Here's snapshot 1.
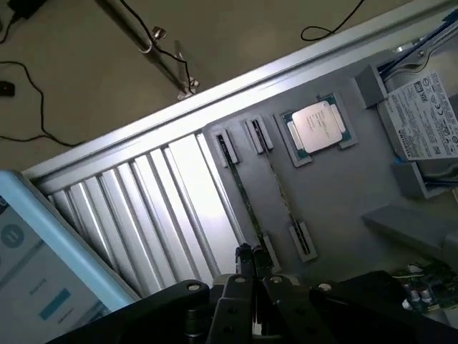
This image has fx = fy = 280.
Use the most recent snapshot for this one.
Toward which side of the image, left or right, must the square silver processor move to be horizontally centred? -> left
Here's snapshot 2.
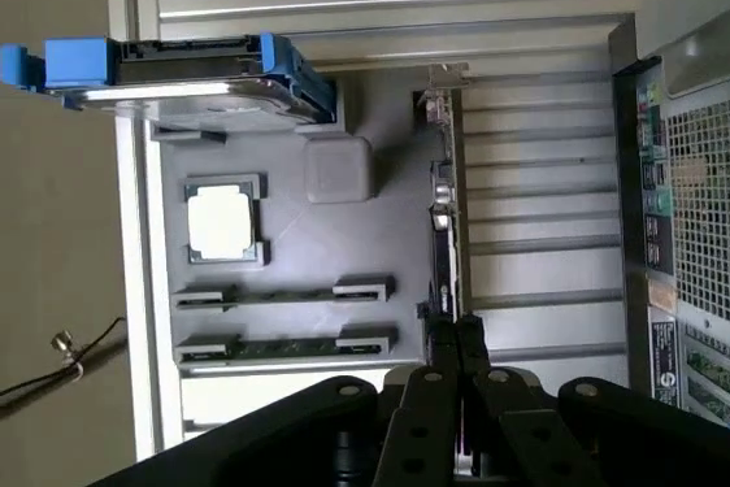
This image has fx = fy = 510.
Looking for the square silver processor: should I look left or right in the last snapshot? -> left
